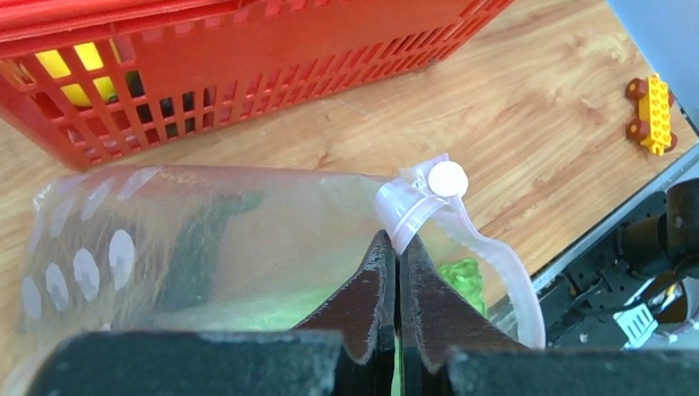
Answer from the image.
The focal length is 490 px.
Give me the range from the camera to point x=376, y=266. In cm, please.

11.3 cm.

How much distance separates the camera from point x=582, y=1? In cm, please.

64.7 cm.

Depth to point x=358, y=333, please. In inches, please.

3.1 in.

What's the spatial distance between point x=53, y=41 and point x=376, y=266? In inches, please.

7.0 in.

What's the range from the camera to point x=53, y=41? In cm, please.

21.1 cm.

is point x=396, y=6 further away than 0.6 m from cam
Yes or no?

No.

